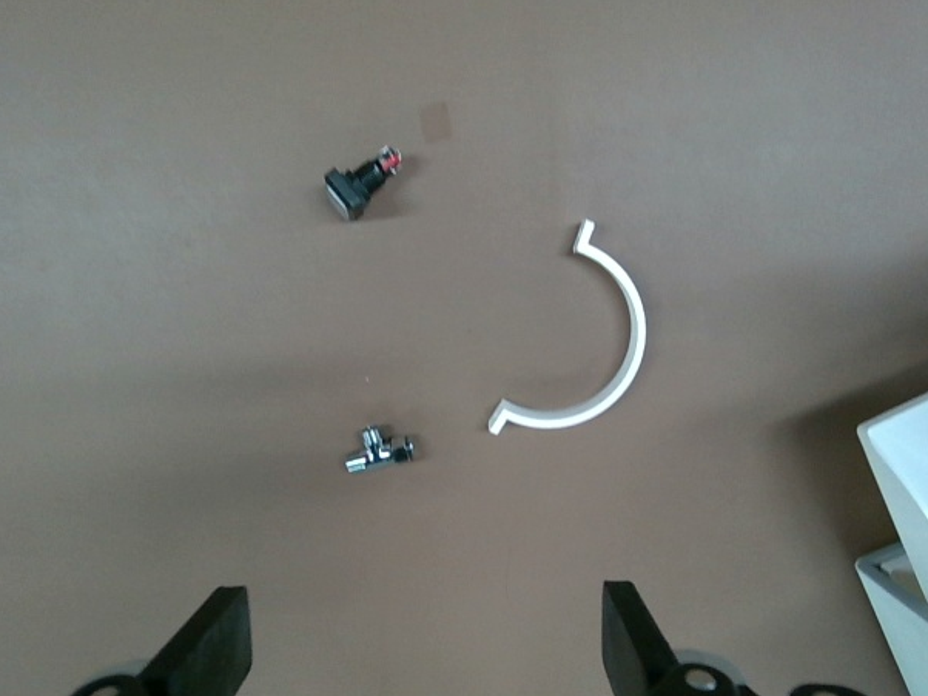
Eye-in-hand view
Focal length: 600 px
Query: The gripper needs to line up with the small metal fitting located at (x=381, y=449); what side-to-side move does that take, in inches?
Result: Left: 2.6 inches.
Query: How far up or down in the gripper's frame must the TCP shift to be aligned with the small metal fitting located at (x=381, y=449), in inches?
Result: Down: 1.5 inches.
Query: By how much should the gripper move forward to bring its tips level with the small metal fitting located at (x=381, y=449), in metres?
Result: Roughly 0.362 metres.
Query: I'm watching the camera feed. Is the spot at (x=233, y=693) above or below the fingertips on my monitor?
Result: Below.
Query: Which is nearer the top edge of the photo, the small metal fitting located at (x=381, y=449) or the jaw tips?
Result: The small metal fitting located at (x=381, y=449).
